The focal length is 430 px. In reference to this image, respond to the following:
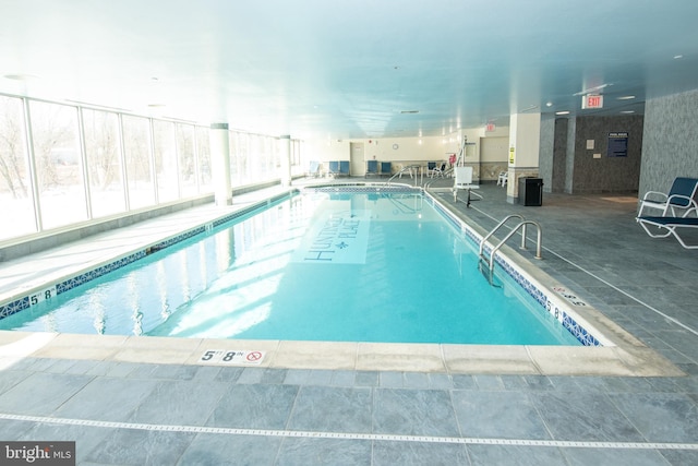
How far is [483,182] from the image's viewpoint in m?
17.3

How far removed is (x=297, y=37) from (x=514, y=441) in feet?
10.4

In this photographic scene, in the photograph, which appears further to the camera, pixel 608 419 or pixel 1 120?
pixel 1 120

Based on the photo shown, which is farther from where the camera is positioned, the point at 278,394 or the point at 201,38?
the point at 201,38

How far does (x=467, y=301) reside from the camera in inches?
182

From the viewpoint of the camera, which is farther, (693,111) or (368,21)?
(693,111)

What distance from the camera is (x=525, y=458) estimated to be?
1.78m

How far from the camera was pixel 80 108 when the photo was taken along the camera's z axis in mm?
7332

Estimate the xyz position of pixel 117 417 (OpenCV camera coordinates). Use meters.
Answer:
(-1.14, 0.91, 2.11)

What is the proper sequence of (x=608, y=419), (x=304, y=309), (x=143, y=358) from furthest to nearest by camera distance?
(x=304, y=309) > (x=143, y=358) > (x=608, y=419)

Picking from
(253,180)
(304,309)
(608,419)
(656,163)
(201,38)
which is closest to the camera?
(608,419)

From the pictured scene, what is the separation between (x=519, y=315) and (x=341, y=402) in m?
2.59

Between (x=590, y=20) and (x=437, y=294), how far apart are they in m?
2.93

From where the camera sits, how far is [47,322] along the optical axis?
4105mm

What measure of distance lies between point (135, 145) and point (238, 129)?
4.56 m

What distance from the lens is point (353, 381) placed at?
2393mm

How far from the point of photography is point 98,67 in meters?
4.39

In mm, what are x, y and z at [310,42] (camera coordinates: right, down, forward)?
(-327, -1612, 3611)

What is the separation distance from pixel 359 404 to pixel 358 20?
8.33 feet

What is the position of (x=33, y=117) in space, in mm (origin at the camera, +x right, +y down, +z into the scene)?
(-4782, -1751, 6477)

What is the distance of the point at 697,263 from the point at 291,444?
15.9 ft

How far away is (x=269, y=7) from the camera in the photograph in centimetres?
278

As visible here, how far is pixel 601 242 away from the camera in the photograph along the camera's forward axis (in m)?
5.70
